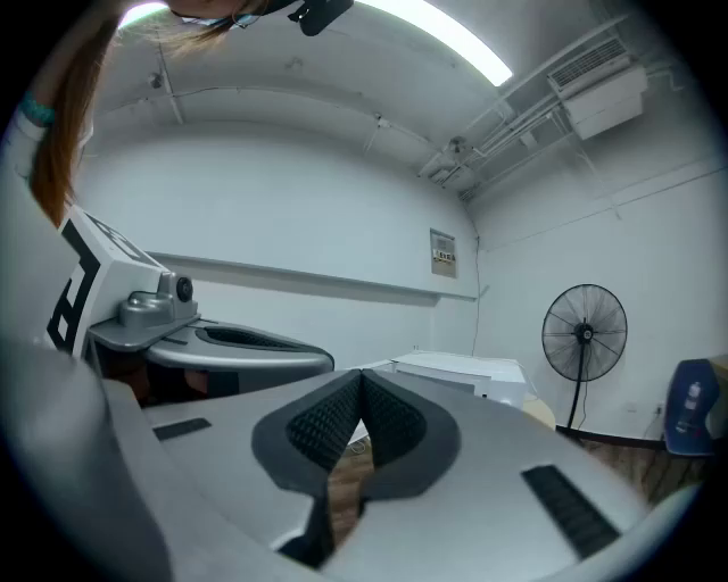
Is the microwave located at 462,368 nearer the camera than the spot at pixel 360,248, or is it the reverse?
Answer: The microwave located at 462,368.
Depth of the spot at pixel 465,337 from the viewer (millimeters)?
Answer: ~1900 millimeters.
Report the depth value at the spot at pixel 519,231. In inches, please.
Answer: ~62.3 inches.
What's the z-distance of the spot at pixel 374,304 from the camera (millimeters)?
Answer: ~1634 millimeters.
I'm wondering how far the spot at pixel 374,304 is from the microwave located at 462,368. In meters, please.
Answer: ~1.178 meters.
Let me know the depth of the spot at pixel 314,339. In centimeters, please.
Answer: ~138.1 centimeters.
